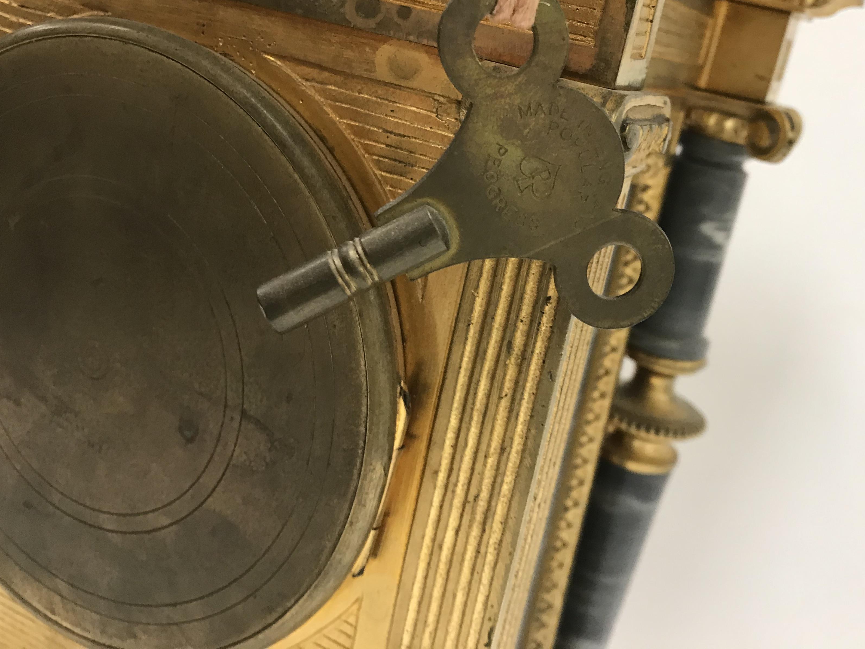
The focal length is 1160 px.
Prompt: Judging by the image, how wide do you think the brass clock winding key is? (in inches) Answer in JSON.
Response: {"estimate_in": 1.8}

